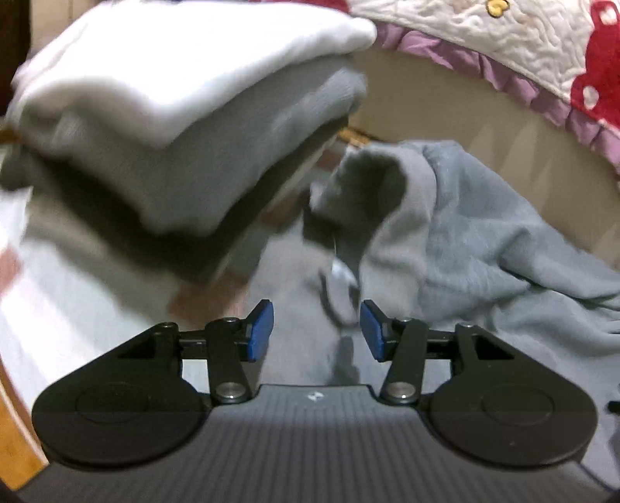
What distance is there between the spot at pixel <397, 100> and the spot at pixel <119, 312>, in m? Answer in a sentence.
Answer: Measured in 3D, the distance from the spot at pixel <397, 100> to the spot at pixel <119, 312> is 0.47 m.
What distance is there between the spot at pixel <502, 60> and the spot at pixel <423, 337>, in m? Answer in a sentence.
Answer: Measured in 3D, the distance from the spot at pixel <502, 60> to the spot at pixel <423, 337> is 0.42 m.
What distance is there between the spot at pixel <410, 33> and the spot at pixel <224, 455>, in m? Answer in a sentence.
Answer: Measured in 3D, the distance from the spot at pixel <410, 33> to the spot at pixel <224, 455> is 0.47 m.
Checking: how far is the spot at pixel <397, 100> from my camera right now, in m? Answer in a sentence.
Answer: The z-distance from the camera to the spot at pixel <397, 100> is 0.41 m.
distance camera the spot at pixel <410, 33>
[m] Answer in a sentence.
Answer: In camera coordinates, the spot at pixel <410, 33> has a depth of 0.32 m.
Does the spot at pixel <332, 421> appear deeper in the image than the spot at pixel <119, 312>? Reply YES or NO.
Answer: NO
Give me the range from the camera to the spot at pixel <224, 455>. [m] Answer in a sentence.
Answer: From the viewpoint of this photo, the spot at pixel <224, 455> is 0.04 m away.
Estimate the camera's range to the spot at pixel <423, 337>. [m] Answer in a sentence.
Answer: In camera coordinates, the spot at pixel <423, 337> has a depth of 0.09 m.
